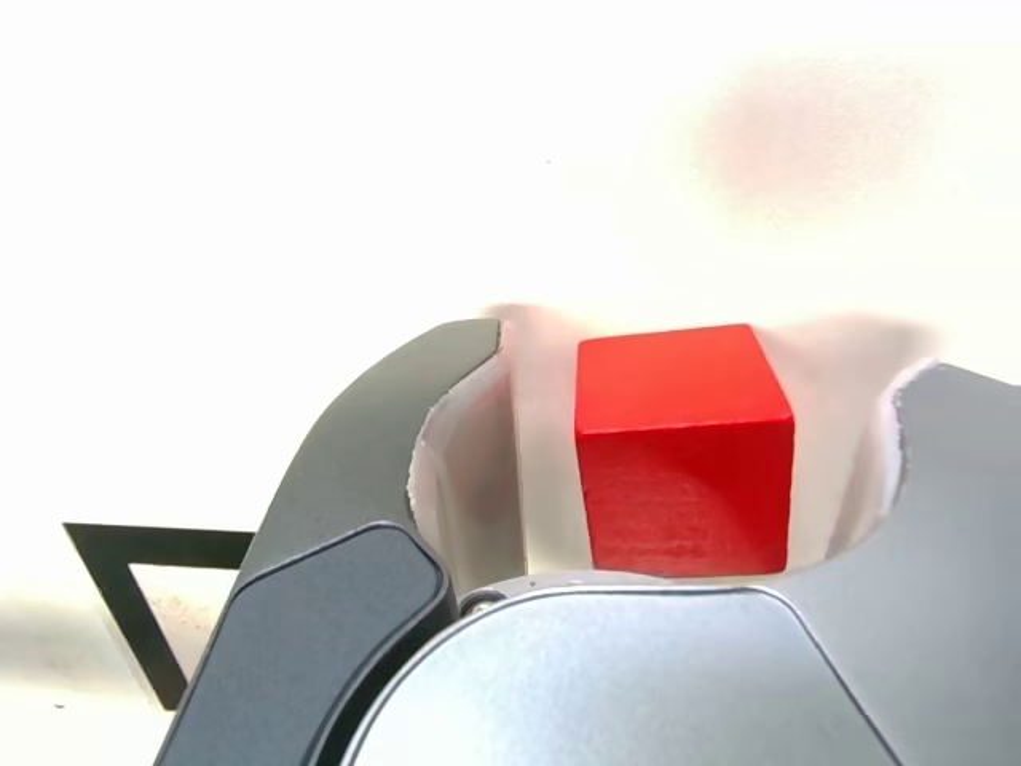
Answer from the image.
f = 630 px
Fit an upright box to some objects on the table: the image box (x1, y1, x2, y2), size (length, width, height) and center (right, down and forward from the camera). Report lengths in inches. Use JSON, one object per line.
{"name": "red cube", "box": [576, 326, 794, 578], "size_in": [1.5, 1.4, 1.7], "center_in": [1.4, 0.5, 5.4]}

